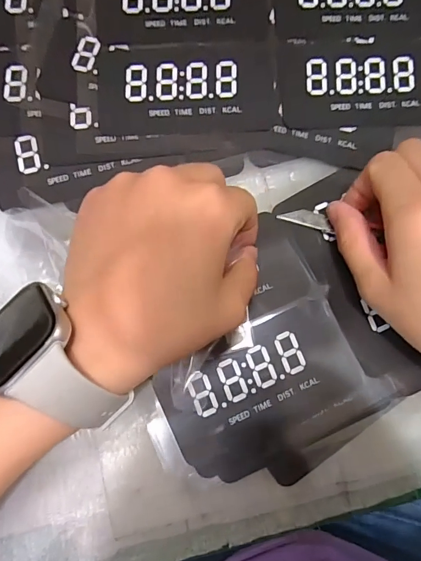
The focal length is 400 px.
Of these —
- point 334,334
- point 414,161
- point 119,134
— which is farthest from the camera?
point 119,134

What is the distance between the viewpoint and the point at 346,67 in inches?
10.82

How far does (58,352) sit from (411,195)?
0.17 meters

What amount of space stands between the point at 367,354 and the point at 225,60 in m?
0.21

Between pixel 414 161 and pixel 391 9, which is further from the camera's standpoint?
pixel 391 9

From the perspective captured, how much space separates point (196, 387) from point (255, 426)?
4.1cm

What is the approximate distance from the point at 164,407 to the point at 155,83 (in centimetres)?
20.3

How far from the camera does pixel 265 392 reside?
22.5 centimetres

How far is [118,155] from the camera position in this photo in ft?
0.86

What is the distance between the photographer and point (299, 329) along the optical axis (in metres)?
0.23

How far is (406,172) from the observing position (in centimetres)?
19.9

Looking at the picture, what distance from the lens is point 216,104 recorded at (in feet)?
0.88

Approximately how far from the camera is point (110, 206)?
0.578ft

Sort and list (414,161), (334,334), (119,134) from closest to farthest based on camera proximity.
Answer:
(414,161)
(334,334)
(119,134)

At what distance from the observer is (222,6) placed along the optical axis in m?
0.29

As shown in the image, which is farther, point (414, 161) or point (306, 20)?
point (306, 20)

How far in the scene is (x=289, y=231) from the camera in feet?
0.82

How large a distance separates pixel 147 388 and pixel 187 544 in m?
0.09

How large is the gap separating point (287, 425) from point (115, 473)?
103 millimetres

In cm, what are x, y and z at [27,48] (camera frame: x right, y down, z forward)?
(-11.6, -14.5, 28.0)

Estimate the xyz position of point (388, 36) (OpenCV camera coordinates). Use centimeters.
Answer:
(11.8, -15.8, 28.0)

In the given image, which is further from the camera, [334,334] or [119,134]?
[119,134]

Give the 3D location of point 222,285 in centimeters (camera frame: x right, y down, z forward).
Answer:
(0.6, 0.3, 17.9)
